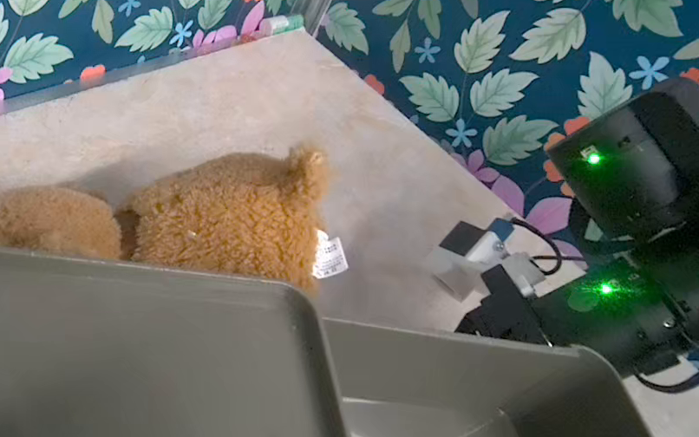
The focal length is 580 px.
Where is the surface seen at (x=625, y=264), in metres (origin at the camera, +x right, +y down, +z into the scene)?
(0.137, 0.024, 0.377)

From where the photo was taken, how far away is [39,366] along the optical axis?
0.149m

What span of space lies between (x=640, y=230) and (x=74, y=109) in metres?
0.443

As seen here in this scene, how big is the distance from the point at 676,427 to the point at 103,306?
0.605 meters

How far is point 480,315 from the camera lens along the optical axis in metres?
0.391

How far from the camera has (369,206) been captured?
2.054 feet

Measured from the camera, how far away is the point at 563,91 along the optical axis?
0.733 meters

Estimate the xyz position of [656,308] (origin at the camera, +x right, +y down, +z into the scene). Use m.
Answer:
(0.145, 0.043, 0.365)

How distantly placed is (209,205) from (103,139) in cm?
23.2

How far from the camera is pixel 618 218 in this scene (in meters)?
0.372

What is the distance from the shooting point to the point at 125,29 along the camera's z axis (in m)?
0.584

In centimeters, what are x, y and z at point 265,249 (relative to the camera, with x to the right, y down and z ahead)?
(-5.0, 1.7, 34.1)

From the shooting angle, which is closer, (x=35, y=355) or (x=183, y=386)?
(x=35, y=355)

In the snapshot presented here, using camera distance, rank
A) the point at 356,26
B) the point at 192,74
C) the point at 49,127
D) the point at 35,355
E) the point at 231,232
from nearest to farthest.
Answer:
the point at 35,355 → the point at 231,232 → the point at 49,127 → the point at 192,74 → the point at 356,26

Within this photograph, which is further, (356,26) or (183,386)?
(356,26)

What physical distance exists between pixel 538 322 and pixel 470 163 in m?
0.446

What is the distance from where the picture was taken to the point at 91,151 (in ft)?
1.626

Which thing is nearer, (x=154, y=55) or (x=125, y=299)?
(x=125, y=299)

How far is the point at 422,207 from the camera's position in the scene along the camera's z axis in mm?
668

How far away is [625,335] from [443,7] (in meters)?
0.485

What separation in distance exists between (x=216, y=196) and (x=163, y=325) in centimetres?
17.7

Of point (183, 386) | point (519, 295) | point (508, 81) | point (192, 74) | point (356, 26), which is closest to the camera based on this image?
point (183, 386)

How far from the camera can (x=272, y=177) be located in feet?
1.175
